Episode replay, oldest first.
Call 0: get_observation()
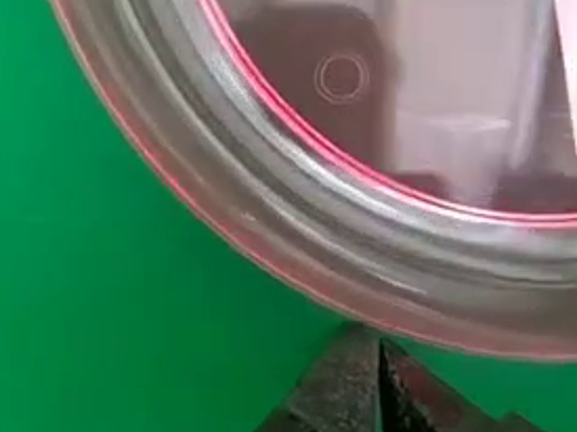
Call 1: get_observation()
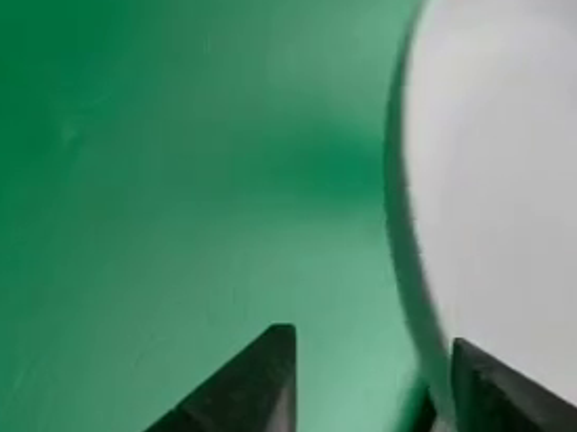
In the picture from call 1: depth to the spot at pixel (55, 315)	16.3 centimeters
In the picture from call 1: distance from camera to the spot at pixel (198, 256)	21.1 centimeters
